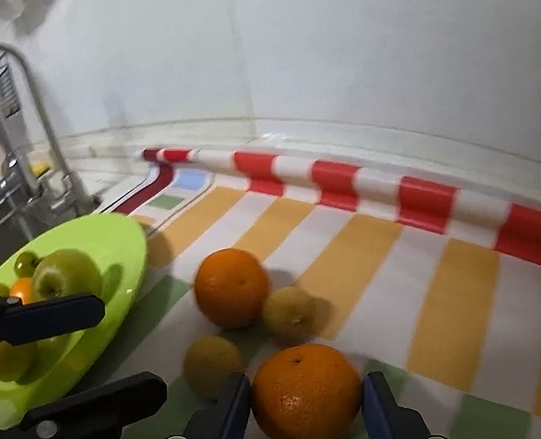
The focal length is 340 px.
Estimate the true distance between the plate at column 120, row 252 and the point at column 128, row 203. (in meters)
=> Around 0.126 meters.
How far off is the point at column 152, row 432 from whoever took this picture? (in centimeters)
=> Depth: 13.0 centimeters.
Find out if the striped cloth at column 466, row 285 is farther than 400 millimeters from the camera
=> no
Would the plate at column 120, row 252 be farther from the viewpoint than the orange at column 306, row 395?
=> yes
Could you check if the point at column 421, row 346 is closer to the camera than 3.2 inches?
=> no
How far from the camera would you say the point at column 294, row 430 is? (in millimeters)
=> Estimated at 91 millimeters.
